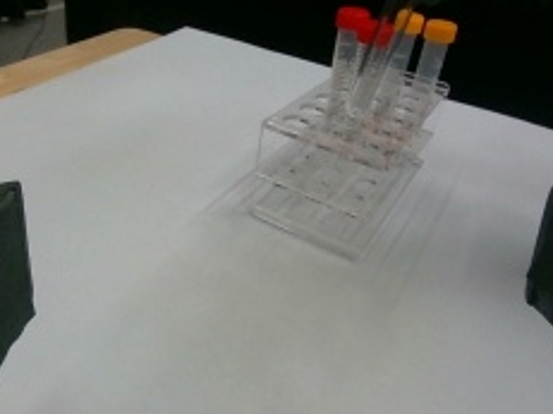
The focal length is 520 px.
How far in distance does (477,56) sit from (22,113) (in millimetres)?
756

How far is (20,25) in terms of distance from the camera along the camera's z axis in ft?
7.65

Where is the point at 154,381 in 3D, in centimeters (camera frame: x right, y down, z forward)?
(-5.7, 8.2, 24.2)

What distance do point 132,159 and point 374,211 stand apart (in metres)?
0.19

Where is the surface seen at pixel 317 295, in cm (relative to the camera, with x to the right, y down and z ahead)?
(2.3, 5.1, 30.6)

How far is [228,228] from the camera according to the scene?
34.5 centimetres

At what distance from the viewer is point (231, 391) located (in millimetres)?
245

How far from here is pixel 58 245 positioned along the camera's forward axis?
12.02 inches

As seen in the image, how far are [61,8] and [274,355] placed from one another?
9.130 ft

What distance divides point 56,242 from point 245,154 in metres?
0.17

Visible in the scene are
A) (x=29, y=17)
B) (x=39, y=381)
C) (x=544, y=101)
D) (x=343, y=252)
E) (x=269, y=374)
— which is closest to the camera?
(x=39, y=381)

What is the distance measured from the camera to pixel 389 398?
257 millimetres

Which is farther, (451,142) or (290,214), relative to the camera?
(451,142)

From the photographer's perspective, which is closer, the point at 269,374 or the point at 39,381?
the point at 39,381

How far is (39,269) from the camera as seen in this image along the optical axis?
0.29 m

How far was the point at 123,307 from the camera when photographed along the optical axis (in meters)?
0.28

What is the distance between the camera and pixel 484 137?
513 millimetres
